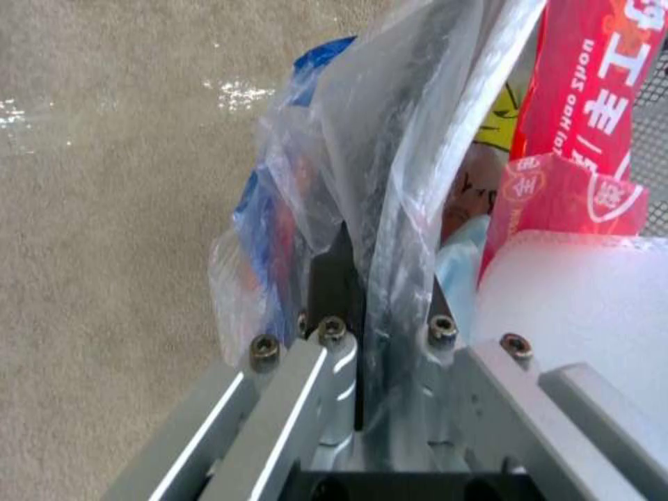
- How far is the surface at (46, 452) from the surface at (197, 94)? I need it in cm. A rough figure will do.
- Best guess: 33 cm.
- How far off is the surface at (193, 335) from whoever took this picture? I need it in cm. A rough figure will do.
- Somewhere near 41 cm.
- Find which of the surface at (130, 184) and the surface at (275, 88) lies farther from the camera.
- It would be the surface at (275, 88).
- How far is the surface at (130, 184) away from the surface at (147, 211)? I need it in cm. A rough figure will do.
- About 3 cm apart.
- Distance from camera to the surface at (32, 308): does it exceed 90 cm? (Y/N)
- N
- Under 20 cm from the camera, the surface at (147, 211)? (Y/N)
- N
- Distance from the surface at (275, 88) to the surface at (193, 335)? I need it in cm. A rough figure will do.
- Close to 26 cm.
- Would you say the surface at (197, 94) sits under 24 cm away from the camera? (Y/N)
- N
